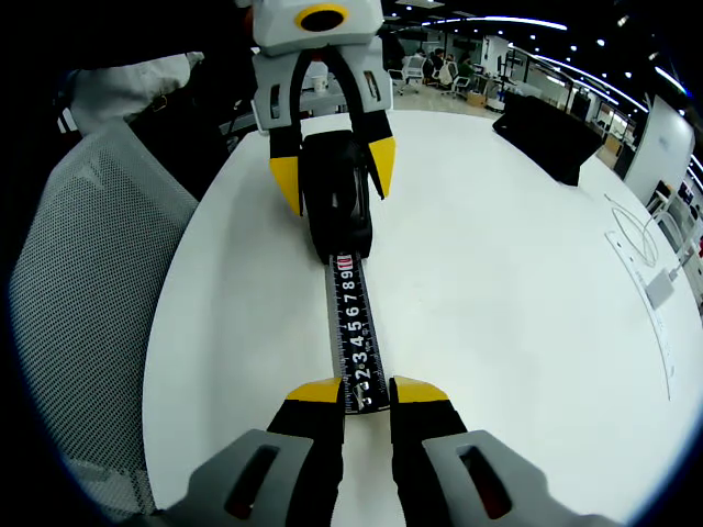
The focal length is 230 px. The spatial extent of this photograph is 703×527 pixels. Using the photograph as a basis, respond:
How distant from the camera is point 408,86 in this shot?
3.446 m

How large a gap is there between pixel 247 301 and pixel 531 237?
276 mm

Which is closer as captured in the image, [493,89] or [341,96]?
[341,96]

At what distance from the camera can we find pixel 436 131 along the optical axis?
0.364 metres

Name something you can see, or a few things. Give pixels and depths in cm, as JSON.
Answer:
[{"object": "case", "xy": [337, 198], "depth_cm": 14.5}, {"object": "blade", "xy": [352, 331], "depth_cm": 13.7}]

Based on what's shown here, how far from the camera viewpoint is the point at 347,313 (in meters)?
0.143

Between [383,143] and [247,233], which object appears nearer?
[383,143]

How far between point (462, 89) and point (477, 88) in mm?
309

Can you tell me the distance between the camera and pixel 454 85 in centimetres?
332.2

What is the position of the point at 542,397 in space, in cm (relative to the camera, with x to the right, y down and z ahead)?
(12.8, 9.0, 10.7)

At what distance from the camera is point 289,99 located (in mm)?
122

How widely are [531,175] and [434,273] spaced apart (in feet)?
0.952

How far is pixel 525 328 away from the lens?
14.1cm

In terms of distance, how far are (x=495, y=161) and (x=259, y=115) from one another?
339 mm

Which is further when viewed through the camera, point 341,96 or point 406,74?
point 406,74

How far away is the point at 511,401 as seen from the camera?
0.111m

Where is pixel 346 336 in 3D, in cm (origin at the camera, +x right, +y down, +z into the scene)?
(-0.8, 4.0, 13.5)

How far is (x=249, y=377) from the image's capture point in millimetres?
130
